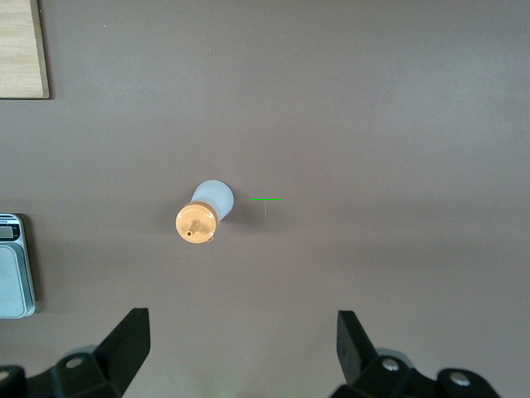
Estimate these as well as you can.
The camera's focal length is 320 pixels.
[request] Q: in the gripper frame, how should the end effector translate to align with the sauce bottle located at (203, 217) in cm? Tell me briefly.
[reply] Move the gripper 6.8 cm left and 0.9 cm up.
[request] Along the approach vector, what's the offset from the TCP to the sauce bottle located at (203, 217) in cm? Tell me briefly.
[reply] About 25.2 cm.
